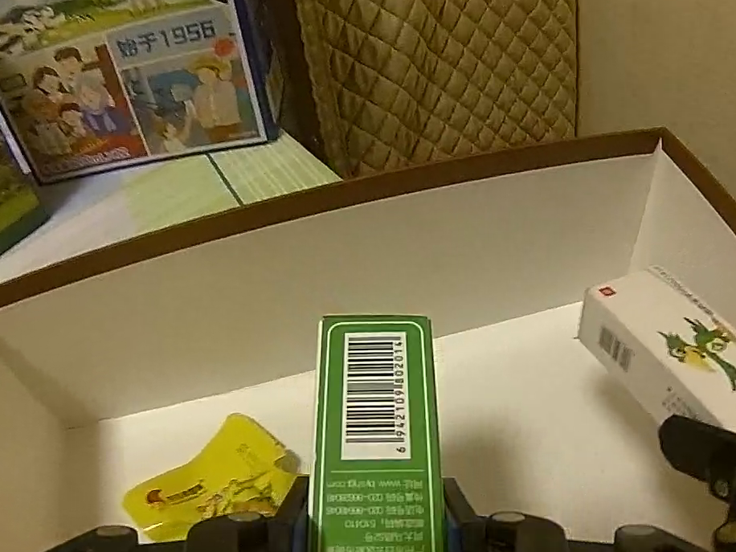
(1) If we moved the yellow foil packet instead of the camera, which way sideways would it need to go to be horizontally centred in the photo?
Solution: right
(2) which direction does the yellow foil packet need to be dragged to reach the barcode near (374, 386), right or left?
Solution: right
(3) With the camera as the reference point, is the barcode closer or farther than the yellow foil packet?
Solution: closer
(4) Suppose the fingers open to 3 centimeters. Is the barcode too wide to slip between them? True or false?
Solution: false
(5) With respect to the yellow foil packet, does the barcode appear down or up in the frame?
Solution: up
